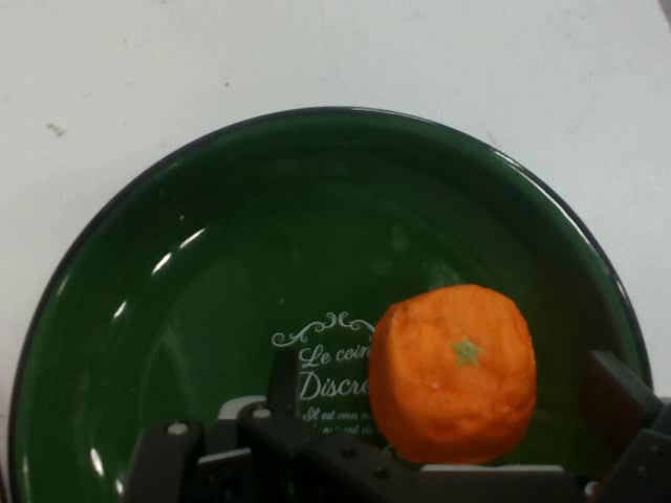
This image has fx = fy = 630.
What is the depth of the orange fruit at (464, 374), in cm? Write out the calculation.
Actual size: about 5.9 cm
Edge pixels: (369, 374), (536, 374)
Size in the image = 536 - 369 = 167 px
Depth = focal length * actual size / size in the image = 630 * 5.9 / 167 = 22.3 cm
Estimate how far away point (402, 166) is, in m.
0.26
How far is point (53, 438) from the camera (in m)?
0.23
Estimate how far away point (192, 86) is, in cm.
30.4
